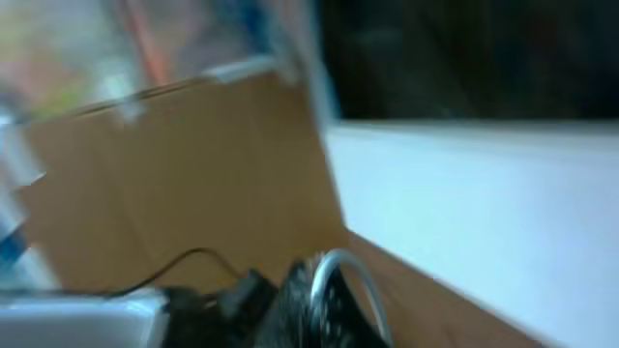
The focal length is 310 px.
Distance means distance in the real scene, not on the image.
the spot at pixel column 207, row 281 → the spot at pixel column 617, row 246 length:
0.834 m
more remote of the spot at pixel column 559, row 236 and the spot at pixel column 189, row 118:
The spot at pixel column 189, row 118
deeper of the spot at pixel column 31, row 162 and the spot at pixel column 206, row 76:
The spot at pixel column 206, row 76
deeper of the spot at pixel column 478, row 220 and the spot at pixel column 617, row 246:
The spot at pixel column 478, row 220
measured depth of the spot at pixel column 207, row 281:
0.851 m
